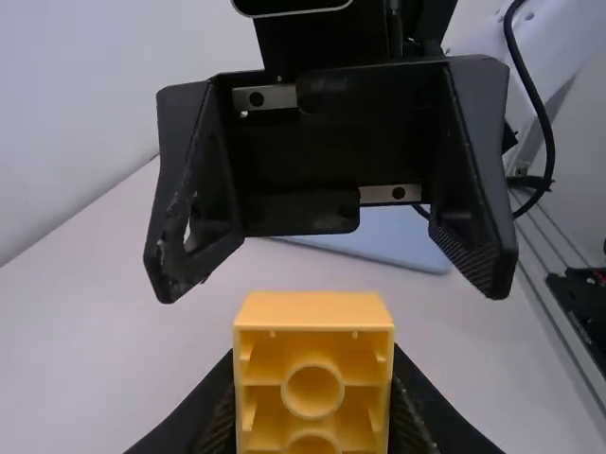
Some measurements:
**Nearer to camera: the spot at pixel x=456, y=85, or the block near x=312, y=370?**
block near x=312, y=370

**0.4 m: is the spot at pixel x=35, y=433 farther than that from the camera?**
no

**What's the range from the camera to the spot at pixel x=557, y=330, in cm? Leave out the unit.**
47

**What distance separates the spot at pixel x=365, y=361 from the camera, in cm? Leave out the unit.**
7

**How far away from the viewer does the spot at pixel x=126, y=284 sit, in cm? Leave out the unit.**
43

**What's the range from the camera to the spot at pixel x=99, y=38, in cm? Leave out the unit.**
53

